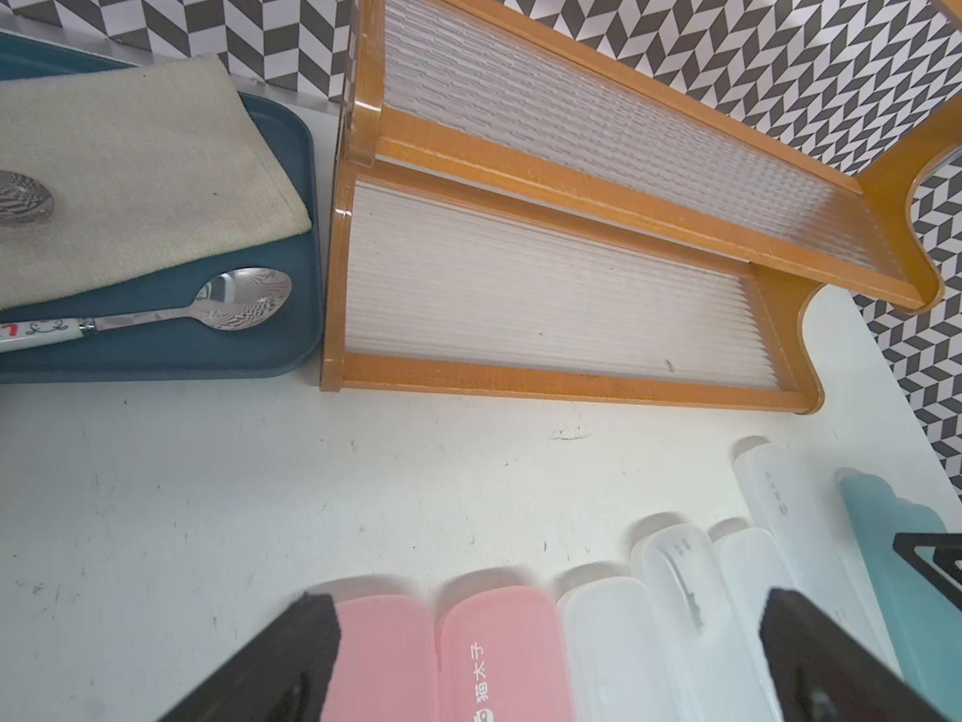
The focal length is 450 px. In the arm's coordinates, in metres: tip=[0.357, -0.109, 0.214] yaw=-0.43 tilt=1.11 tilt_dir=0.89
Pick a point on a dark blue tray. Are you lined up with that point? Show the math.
Dark blue tray: at (159, 352)
Spot straight below the gripper: (366, 638)
Gap right in the picture ≈ -0.138 m
Gap up in the picture ≈ 0.128 m
Picture right, in the arm's axes = (cos(yaw), sin(yaw)) = (cos(-0.43), sin(-0.43)) = (0.909, -0.417)
Picture up, in the arm's axes = (-sin(yaw), cos(yaw)) = (0.417, 0.909)
Move = gap right · picture right + gap up · picture up = -0.138 · (0.909, -0.417) + 0.128 · (0.417, 0.909) = (-0.072, 0.174) m
Target = tip + move = (0.357, -0.109) + (-0.072, 0.174) = (0.285, 0.065) m
Length of the move = √((-0.072)² + 0.174²) = 0.188 m
Lined up (within 0.02 m)? 0.188 ≥ 0.02, so no
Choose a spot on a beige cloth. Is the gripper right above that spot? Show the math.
Beige cloth: at (89, 183)
Spot straight below the gripper: (366, 638)
Gap right in the picture ≈ -0.202 m
Gap up in the picture ≈ 0.212 m
Picture right, in the arm's axes = (cos(yaw), sin(yaw)) = (cos(-0.43), sin(-0.43)) = (0.909, -0.417)
Picture up, in the arm's axes = (-sin(yaw), cos(yaw)) = (0.417, 0.909)
Move = gap right · picture right + gap up · picture up = -0.202 · (0.909, -0.417) + 0.212 · (0.417, 0.909) = (-0.095, 0.277) m
Target = tip + move = (0.357, -0.109) + (-0.095, 0.277) = (0.262, 0.168) m
Length of the move = √((-0.095)² + 0.277²) = 0.293 m
Lined up (within 0.02 m)? 0.293 ≥ 0.02, so no
